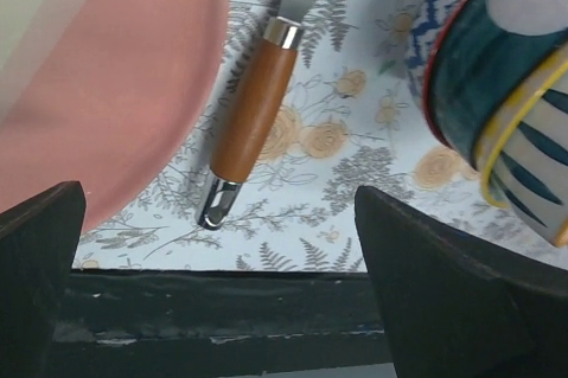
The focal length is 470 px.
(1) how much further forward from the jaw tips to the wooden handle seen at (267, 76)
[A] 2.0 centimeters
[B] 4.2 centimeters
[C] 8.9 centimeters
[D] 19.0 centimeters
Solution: C
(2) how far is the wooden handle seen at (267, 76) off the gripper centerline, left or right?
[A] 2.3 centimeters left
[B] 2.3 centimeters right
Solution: B
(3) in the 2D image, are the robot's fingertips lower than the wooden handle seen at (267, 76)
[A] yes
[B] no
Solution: A
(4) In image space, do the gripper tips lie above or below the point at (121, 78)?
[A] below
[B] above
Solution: A
